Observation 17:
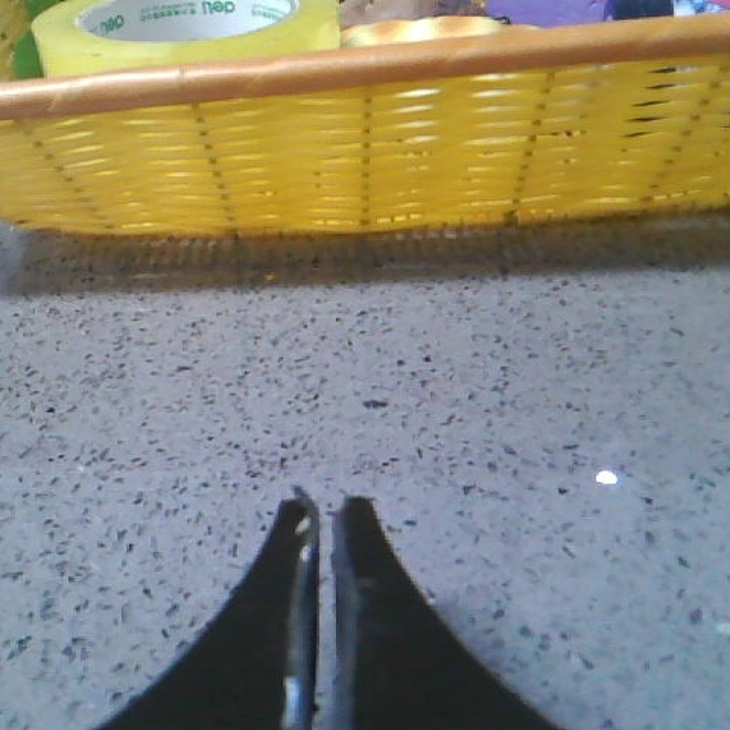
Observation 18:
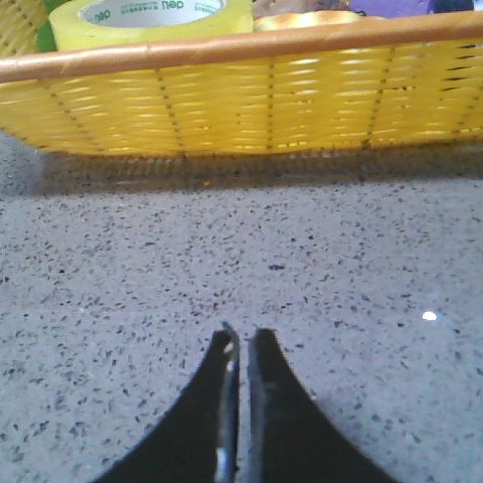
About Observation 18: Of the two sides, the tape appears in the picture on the left.
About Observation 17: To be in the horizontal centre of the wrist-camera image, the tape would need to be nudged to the right.
